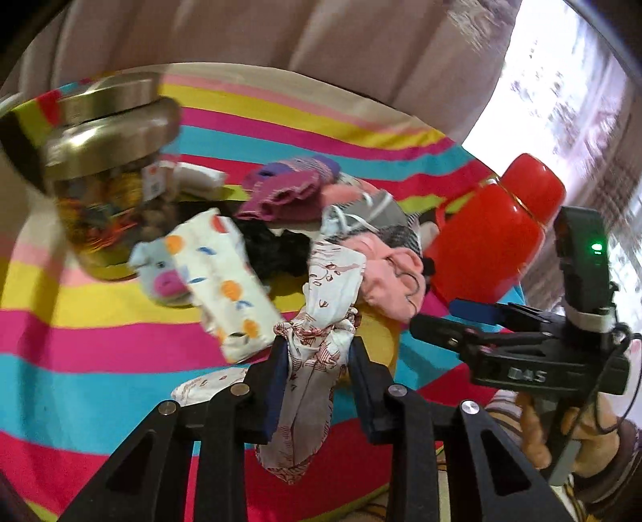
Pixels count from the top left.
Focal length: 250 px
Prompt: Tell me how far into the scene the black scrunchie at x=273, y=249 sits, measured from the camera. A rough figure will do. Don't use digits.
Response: Two hundred nine millimetres

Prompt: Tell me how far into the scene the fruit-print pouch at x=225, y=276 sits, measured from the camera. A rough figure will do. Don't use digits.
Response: One hundred seventy-three millimetres

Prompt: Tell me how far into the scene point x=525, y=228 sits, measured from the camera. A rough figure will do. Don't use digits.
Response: Two hundred one millimetres

